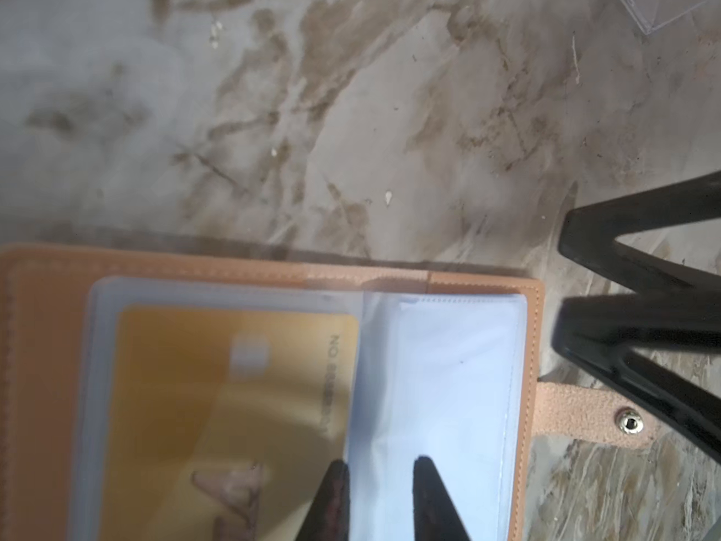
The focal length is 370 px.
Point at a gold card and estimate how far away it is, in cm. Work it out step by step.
Position in the image: (231, 384)
Opposite edges: (107, 440), (333, 459)
Size in the image = √((333 − 107)² + (459 − 440)²) = 227 px
Real size ≈ 5.1 cm
Distance from the camera = focal length × real size / size in the image = 370 × 5.1 / 227 = 8.3 cm
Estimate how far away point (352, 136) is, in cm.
10.7
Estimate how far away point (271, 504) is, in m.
0.093
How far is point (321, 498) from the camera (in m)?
0.080
